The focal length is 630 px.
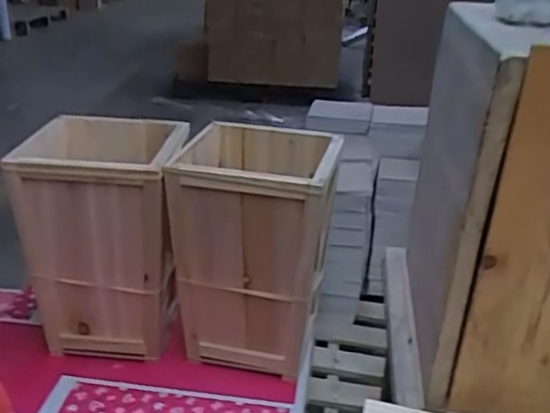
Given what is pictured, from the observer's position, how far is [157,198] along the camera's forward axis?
96.5 centimetres

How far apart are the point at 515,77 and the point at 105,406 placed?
0.814 meters

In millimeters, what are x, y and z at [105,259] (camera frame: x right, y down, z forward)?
(-280, 87, 1017)

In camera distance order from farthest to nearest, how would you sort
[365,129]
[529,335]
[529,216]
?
[365,129] → [529,335] → [529,216]

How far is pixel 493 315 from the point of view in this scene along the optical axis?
0.583m

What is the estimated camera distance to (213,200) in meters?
0.960

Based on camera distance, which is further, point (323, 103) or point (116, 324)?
point (323, 103)

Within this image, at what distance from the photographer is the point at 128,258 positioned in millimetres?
1017

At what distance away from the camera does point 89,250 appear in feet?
3.313

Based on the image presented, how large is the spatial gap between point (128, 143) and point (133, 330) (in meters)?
0.336

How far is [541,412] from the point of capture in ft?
2.020

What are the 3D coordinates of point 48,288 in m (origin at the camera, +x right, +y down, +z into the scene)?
(-0.391, 0.142, 1.054)

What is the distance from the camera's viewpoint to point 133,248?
3.305ft

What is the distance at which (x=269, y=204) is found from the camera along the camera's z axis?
93.8cm

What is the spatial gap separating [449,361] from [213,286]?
0.498 metres

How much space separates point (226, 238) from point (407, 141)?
3.887ft

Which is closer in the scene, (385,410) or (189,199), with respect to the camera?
(385,410)

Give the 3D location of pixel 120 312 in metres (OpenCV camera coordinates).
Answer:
(-0.267, 0.182, 1.060)

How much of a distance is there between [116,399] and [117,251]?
0.251 meters

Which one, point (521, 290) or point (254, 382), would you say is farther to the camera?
point (254, 382)

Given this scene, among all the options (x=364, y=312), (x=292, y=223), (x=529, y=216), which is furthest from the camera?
(x=364, y=312)

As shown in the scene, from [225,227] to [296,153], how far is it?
0.831 feet

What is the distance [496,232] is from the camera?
1.801 ft
